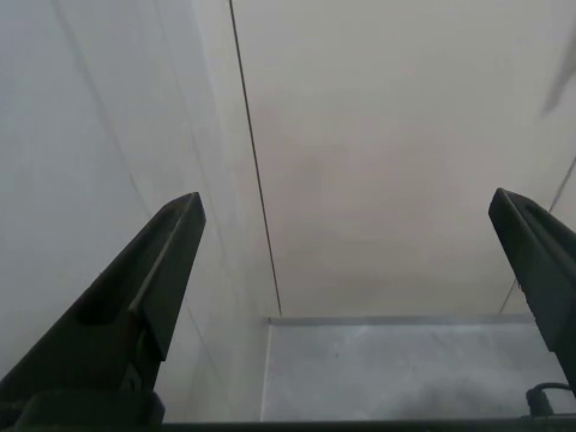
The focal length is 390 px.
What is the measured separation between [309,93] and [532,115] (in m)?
0.250

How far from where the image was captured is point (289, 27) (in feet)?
1.176

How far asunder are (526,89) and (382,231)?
0.834 ft

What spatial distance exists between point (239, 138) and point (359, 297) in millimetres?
367

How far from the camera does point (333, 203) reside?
0.516 m

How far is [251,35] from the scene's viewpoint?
0.366m

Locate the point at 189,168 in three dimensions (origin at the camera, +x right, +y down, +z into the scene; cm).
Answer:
(-8.3, -4.0, 34.0)

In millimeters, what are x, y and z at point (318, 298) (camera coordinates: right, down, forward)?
(54, 143, 677)

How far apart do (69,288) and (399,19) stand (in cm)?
33.7

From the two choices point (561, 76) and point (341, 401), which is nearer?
point (561, 76)

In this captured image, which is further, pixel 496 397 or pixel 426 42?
pixel 496 397

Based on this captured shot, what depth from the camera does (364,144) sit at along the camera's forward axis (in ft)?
1.463

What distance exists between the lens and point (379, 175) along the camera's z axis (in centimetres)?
48.1

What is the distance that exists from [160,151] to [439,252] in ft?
1.485

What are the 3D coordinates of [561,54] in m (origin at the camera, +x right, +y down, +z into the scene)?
(0.270, -0.160, 0.362)

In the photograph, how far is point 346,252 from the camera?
591 mm

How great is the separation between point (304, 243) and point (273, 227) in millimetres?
56

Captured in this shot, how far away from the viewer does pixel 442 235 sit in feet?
1.828

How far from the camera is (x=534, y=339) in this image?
2.382 ft

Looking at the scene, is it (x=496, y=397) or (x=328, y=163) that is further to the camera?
(x=496, y=397)

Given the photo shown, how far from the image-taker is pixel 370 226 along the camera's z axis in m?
0.548
